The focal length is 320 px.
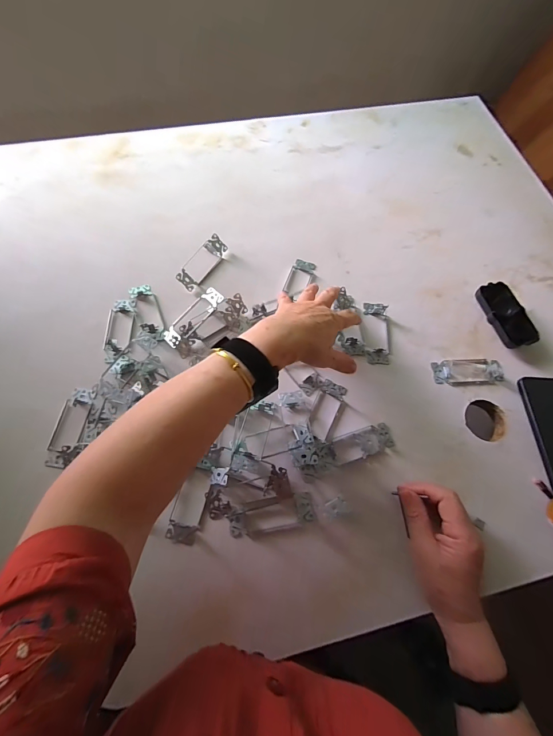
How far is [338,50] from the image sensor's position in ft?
4.288

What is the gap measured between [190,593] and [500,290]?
619mm

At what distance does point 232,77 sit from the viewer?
130.8 centimetres

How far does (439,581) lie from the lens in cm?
34.0

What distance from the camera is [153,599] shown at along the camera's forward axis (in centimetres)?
36.2

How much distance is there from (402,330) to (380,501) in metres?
0.259

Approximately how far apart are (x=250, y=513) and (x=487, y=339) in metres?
0.439

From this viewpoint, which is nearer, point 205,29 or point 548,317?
point 548,317

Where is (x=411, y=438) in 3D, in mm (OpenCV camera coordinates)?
(186, 97, 444)

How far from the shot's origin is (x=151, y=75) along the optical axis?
1161 millimetres

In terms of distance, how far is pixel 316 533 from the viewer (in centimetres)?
39.9

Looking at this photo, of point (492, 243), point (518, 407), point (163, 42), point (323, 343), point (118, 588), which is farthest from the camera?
point (163, 42)

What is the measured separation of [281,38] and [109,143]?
3.769 feet

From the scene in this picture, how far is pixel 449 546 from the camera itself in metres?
0.345

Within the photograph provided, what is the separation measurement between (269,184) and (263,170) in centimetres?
3.7

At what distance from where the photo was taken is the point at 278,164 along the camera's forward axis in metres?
0.628

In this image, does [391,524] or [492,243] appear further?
[492,243]

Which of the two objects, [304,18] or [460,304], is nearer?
[460,304]

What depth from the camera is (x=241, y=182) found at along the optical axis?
1.993ft

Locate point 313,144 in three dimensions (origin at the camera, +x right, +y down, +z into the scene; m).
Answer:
(0.077, -0.457, 0.649)

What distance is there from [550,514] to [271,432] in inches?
14.08

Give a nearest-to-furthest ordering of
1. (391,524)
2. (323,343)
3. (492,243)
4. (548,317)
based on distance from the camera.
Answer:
(323,343) < (391,524) < (548,317) < (492,243)

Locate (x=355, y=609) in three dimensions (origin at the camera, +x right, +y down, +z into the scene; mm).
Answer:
(90, 275, 370)
